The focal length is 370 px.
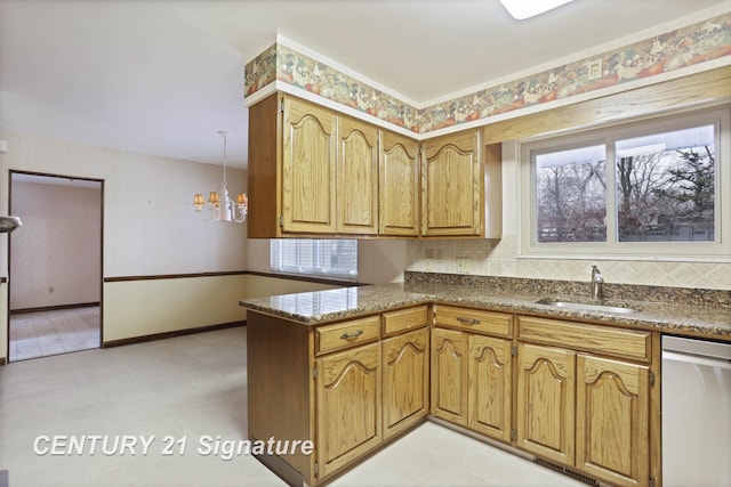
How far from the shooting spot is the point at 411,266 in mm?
3404

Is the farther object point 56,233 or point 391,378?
point 56,233

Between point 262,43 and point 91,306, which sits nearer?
point 262,43

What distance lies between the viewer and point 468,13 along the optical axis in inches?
74.5

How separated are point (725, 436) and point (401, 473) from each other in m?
1.48

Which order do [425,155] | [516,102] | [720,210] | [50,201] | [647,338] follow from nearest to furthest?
[647,338] < [720,210] < [516,102] < [425,155] < [50,201]

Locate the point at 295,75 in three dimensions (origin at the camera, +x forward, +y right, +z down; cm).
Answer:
(219, -42, -100)

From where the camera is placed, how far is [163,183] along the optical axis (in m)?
4.96

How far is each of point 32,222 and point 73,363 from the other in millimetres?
4393

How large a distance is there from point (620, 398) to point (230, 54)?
2899mm

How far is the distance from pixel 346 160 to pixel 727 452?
2.40m

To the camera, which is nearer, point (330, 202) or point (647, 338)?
point (647, 338)

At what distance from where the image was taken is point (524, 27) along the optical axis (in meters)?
2.03

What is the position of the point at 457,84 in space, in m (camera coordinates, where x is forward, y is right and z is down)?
(2.73, 0.68, -1.18)

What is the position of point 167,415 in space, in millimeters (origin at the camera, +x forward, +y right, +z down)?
(2715, -1459, 1270)

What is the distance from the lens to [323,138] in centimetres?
235

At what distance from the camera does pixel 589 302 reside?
7.55 feet

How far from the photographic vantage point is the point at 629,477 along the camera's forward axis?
1781 mm

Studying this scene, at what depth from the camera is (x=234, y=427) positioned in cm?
254

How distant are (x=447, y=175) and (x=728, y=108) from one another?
164 cm

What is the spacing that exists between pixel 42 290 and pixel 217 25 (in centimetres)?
742

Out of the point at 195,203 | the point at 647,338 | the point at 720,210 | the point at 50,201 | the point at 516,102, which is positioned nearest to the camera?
the point at 647,338

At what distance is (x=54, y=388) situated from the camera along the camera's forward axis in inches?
127
